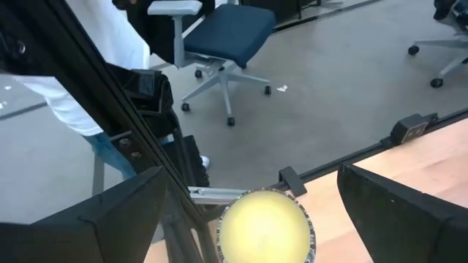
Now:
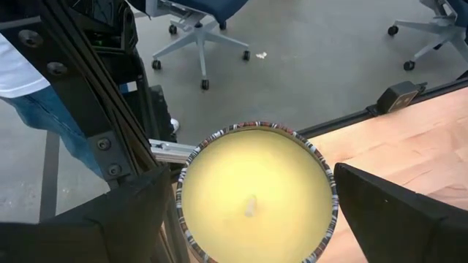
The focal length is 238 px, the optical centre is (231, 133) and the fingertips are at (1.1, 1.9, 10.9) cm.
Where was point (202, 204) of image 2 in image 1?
[232, 244]
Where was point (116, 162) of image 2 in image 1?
[170, 212]
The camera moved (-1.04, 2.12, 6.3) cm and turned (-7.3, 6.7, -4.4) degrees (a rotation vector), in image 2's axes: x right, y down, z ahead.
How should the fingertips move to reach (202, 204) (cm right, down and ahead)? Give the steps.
In image 1: (232, 244)
Lens distortion: small
With the camera's turn undone = (232, 244) rotated by (7.3, -6.7, 4.4) degrees = (198, 208)
Shift in x = 198 - 202 = -4 px, too small to triangulate
Depth ~ 9.0 cm
Right of the camera = (x - centre x) * depth / focal length = (202 - 231) * 9.0 / 238 = -1.1 cm
Down from the camera = (y - centre y) * depth / focal length = (204 - 133) * 9.0 / 238 = 2.7 cm
Offset = (right, down, depth) - fingertips = (-1.1, 2.7, 9.0) - (1.1, 1.9, 10.9) = (-2.2, 0.8, -1.9) cm
Is that point where the fingertips would close? maybe
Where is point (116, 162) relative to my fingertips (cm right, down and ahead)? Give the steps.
In image 1: (170, 212)
Lens distortion: small
With the camera's turn undone = (170, 212) rotated by (7.3, -6.7, 4.4) degrees = (137, 176)
Shift in x = 137 - 116 = 21 px
Pixels from centre = 137 - 231 = -94 px
Depth = (focal length * move right - pixels from centre * move ahead) / shift = (238 * (-1.04) - (-94) * 6.3) / 21 = (-247.52 - (-592.2)) / 21 = 344.68 / 21 = 16.4 cm
Right of the camera = (x - centre x) * depth / focal length = (116 - 231) * 16.4 / 238 = -7.9 cm
Down from the camera = (y - centre y) * depth / focal length = (162 - 133) * 16.4 / 238 = 2.0 cm
Offset = (right, down, depth) - fingertips = (-7.9, 2.0, 16.4) - (1.1, 1.9, 10.9) = (-9.0, 0.1, 5.5) cm
Is that point where the fingertips would close? no
